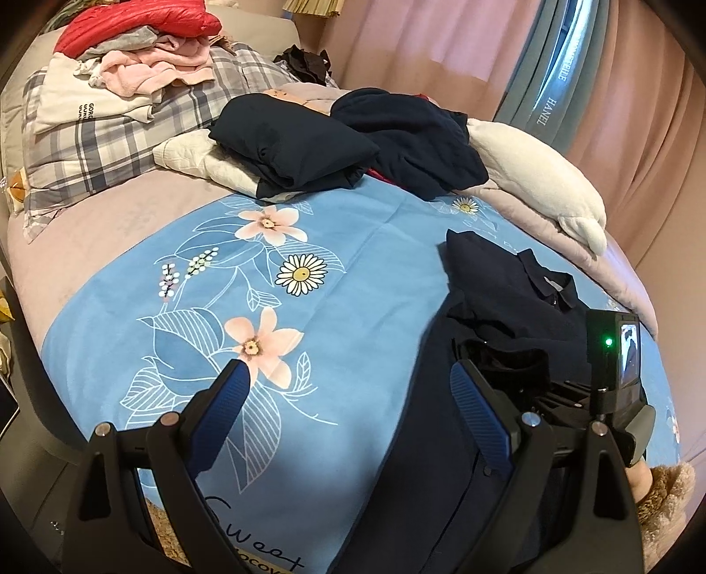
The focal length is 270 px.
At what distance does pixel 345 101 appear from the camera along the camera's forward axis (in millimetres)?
519

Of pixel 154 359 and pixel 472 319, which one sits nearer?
pixel 154 359

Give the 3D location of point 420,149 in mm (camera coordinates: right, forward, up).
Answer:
(149, 532, 308)

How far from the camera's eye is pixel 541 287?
425 mm

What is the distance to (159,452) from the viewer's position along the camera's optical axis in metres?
0.05

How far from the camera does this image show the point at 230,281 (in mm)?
279

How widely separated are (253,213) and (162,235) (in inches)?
5.48

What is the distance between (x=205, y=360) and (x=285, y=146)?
31.3 cm

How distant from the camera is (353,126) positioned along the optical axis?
0.53 m

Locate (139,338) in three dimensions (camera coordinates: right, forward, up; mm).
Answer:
(-203, 196, -47)

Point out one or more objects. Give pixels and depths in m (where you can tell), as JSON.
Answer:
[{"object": "bed", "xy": [110, 261]}, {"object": "white pillow", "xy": [542, 176], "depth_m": 0.566}, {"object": "blue floral cover", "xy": [362, 247], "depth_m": 0.382}]

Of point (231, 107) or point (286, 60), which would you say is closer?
point (231, 107)

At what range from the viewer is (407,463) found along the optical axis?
0.18 meters

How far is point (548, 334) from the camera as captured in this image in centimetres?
29.6

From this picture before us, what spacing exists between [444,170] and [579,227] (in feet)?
1.51

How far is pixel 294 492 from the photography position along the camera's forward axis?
154 millimetres

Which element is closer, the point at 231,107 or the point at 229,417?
the point at 229,417

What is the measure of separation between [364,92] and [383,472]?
68.4cm
